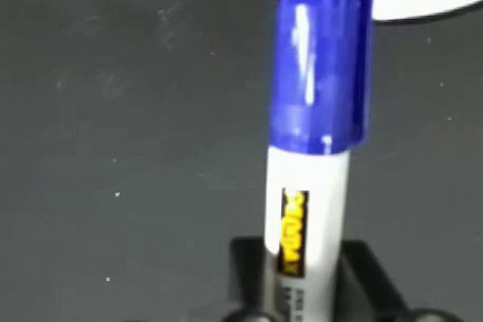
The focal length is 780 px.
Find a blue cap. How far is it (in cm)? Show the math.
Location: (322, 41)
Edges: (275, 51), (369, 56)
Apparent span = sqrt((369 - 275)^2 + (56 - 51)^2) = 94 px
True span: about 1.7 cm
Depth = focal length * true span / apparent span = 780 * 1.7 / 94 = 14.1 cm
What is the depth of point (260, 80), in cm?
31.2
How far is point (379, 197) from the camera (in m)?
0.356
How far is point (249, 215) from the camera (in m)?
0.374
